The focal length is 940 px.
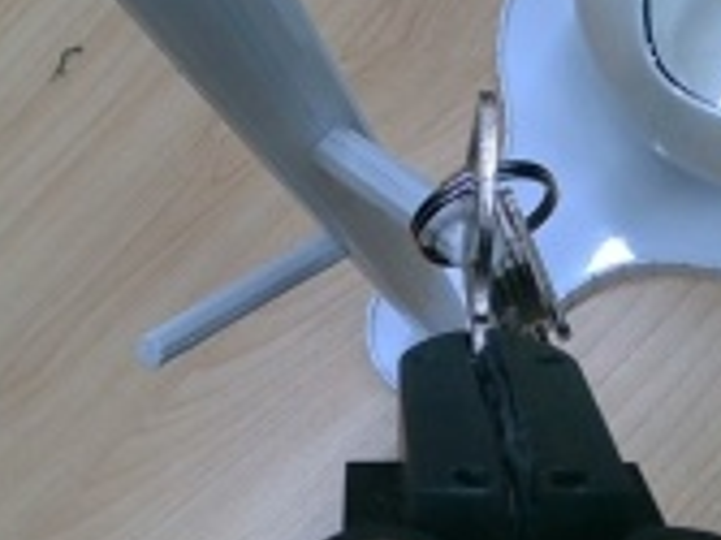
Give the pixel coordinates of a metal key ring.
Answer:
(485, 235)

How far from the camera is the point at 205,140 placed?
38.1cm

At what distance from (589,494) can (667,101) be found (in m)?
0.207

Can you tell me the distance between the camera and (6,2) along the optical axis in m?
0.416

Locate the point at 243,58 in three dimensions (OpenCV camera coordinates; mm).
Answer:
(-16, -30, 137)

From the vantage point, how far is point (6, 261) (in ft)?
1.261

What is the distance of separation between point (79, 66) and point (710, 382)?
0.279m

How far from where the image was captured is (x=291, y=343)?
0.352 metres

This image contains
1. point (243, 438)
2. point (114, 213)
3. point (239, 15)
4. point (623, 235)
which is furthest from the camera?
point (114, 213)

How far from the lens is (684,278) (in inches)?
12.98

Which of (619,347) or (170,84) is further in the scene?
(170,84)

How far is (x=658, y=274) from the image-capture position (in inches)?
13.06

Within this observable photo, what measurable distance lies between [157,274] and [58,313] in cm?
4.3

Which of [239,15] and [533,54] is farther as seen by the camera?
[533,54]

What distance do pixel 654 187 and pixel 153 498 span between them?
8.42 inches

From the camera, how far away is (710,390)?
12.53 inches

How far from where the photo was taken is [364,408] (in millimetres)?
341

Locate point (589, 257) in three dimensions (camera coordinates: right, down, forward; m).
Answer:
(0.080, -0.004, 0.326)
